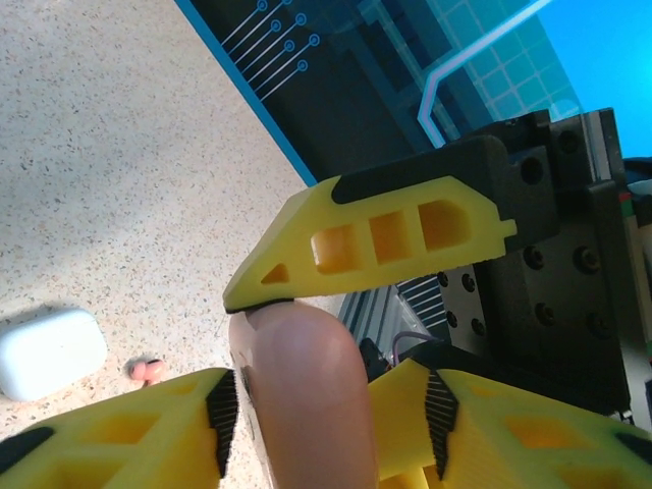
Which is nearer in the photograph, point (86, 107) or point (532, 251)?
point (532, 251)

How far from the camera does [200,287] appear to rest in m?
0.372

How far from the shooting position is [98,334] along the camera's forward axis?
0.844ft

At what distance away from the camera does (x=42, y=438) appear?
61 mm

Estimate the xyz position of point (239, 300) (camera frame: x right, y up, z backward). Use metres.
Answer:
(-0.020, -0.013, -0.091)

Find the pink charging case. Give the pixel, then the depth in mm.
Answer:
(301, 397), 66 mm

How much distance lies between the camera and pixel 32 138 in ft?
1.000

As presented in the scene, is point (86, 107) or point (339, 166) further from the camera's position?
point (339, 166)

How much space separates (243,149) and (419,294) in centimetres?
43.2

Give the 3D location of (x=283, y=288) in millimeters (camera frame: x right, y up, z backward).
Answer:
(-9, -10, -89)

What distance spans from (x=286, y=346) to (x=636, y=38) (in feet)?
2.252

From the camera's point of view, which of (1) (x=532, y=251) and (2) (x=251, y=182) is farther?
(2) (x=251, y=182)

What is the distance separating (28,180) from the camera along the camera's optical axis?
0.286 metres

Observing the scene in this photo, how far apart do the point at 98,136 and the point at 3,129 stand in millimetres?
76

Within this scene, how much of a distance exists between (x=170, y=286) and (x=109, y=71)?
242 mm

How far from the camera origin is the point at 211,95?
550mm

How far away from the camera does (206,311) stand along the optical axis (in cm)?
36.6

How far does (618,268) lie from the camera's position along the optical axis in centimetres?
8.7
